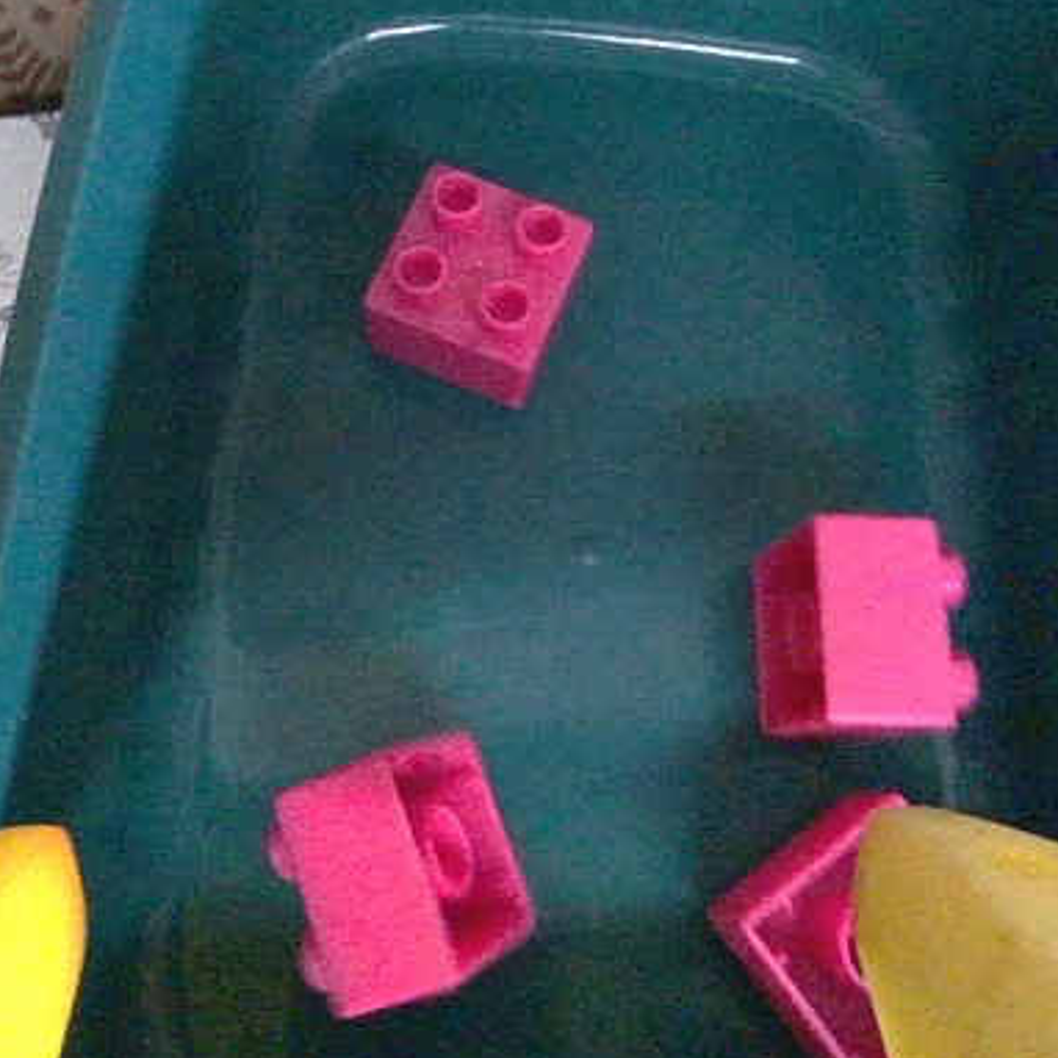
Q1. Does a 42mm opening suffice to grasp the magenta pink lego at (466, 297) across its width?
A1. Yes.

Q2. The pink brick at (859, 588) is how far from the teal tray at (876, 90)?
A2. 11.2cm.

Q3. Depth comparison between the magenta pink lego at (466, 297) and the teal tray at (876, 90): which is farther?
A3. The teal tray.

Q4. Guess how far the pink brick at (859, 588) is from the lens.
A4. 16.2cm.

